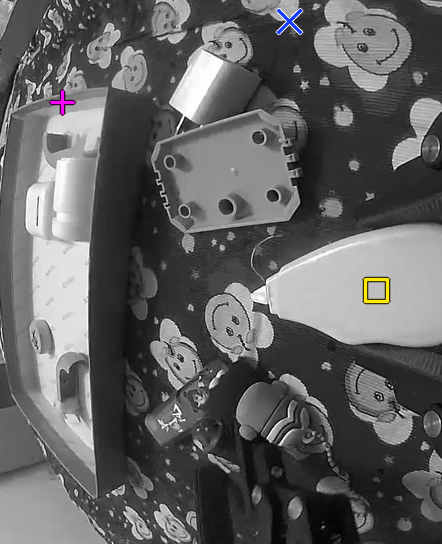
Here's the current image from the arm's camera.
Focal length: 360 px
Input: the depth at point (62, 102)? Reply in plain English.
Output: That's 210mm.
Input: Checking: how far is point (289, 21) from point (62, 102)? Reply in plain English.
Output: About 165mm.
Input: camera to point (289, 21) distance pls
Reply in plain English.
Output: It's 119mm away.
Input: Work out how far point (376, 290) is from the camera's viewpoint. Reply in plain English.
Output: Roughly 105mm from the viewpoint.
